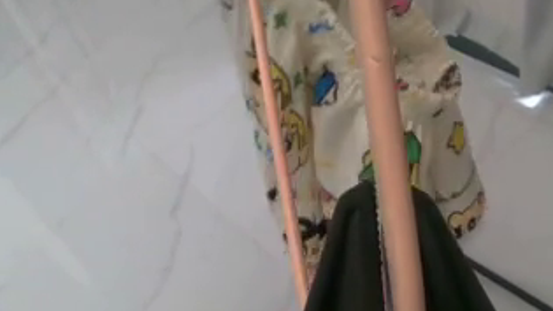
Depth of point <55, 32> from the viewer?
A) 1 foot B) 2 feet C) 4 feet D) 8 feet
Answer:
D
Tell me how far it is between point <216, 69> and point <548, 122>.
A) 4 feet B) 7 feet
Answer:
A
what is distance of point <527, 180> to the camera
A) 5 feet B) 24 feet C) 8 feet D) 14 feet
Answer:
A
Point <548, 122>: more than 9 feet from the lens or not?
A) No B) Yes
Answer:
A
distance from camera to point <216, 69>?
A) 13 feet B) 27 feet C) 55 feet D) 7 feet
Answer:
D
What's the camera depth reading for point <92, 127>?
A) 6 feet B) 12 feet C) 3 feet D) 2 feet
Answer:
A
